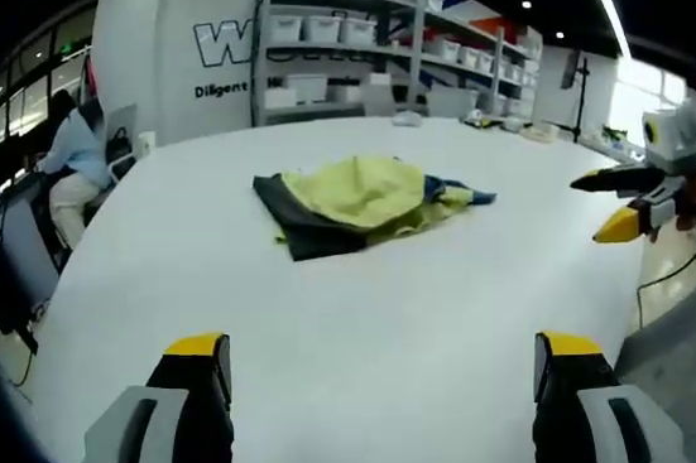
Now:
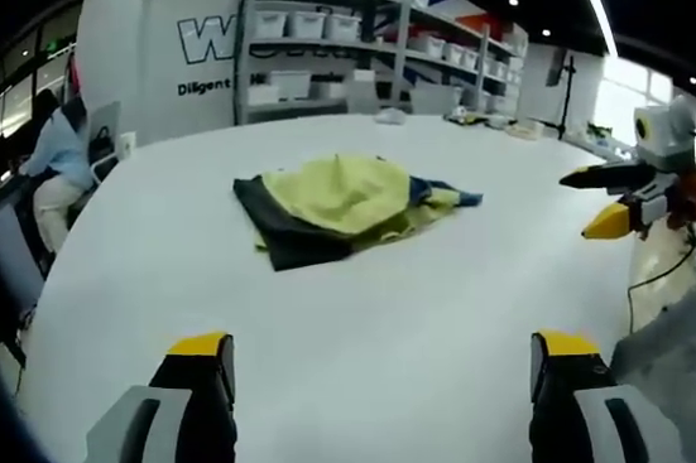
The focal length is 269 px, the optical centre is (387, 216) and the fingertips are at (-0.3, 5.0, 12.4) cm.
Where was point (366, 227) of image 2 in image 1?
[382, 222]
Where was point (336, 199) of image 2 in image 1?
[354, 196]
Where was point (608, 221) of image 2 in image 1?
[618, 225]
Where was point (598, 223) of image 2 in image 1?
[608, 228]
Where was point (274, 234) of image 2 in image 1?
[294, 227]
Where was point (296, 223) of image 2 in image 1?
[314, 218]
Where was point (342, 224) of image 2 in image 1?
[359, 219]
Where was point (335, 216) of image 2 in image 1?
[353, 211]
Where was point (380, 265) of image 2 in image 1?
[395, 259]
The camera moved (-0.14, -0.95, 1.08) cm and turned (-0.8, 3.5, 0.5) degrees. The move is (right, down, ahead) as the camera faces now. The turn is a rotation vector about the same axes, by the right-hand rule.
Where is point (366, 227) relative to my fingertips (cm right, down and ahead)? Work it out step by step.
Match in image 1: (382, 222)
Lens distortion: small
Without the rotation = (382, 222) rotated by (0.8, -3.5, -0.5) degrees = (366, 218)
Shift in y = 218 - 227 = -9 px, too small to triangulate
Estimated depth ~ 33.1 cm
Right of the camera = (x - centre x) * depth / focal length = (366 - 387) * 33.1 / 269 = -2.6 cm
Down from the camera = (y - centre y) * depth / focal length = (227 - 216) * 33.1 / 269 = 1.4 cm
Offset = (right, down, depth) - fingertips = (-2.6, 1.4, 33.1) - (-0.3, 5.0, 12.4) = (-2.3, -3.6, 20.7) cm
Between the fingers? no
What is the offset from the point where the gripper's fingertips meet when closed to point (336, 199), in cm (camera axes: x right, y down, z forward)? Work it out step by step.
Match in image 1: (354, 196)
Lens distortion: small
Without the rotation = (354, 196) rotated by (0.8, -3.5, -0.5) degrees = (337, 192)
Shift in y = 192 - 199 = -7 px, too small to triangulate
Estimated depth ~ 36.0 cm
Right of the camera = (x - centre x) * depth / focal length = (336 - 387) * 36.0 / 269 = -6.8 cm
Down from the camera = (y - centre y) * depth / focal length = (199 - 216) * 36.0 / 269 = -2.3 cm
Offset = (right, down, depth) - fingertips = (-6.8, -2.3, 36.0) - (-0.3, 5.0, 12.4) = (-6.5, -7.3, 23.6) cm
Between the fingers? no
